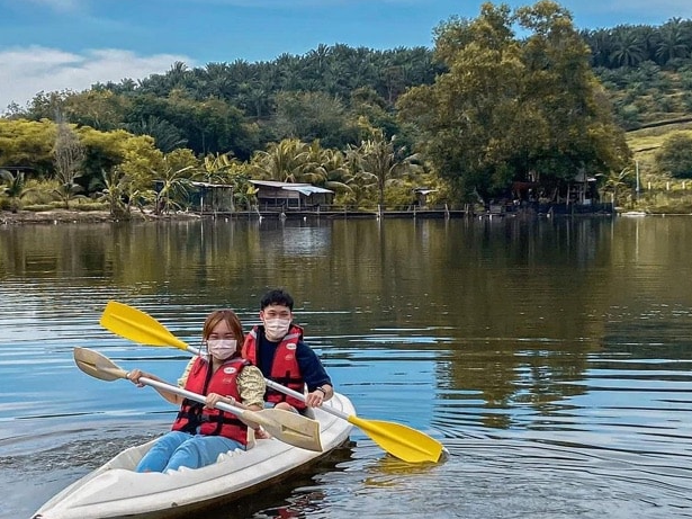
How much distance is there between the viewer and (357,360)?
12.3 metres

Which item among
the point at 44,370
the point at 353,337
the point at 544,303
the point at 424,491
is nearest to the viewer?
the point at 424,491

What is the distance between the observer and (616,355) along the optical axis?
12476 millimetres

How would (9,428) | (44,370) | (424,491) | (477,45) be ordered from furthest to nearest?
(477,45), (44,370), (9,428), (424,491)

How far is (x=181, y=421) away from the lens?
7.22 m

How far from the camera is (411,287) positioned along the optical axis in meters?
20.8

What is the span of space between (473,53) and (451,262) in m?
41.5

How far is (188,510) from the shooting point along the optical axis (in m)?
6.30

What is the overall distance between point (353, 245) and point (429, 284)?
53.3ft

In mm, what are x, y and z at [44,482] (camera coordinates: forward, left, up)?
(7297, 2214, -1636)

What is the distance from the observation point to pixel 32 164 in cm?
7641

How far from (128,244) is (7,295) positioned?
62.9ft

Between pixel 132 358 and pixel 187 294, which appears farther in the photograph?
pixel 187 294

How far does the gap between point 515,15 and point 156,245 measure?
38.5 m

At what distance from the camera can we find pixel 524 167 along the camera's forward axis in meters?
69.7

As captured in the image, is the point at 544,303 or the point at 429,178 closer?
the point at 544,303

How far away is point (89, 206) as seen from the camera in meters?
70.8

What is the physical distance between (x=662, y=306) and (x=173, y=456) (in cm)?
1257

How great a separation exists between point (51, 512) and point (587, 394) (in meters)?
6.17

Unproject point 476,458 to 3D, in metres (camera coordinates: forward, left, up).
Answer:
(7.81, -1.03, -1.57)

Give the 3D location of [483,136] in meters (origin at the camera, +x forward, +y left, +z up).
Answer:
(67.72, -9.33, 8.33)

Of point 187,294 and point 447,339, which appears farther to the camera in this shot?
point 187,294

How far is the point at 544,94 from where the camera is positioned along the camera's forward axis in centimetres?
6748
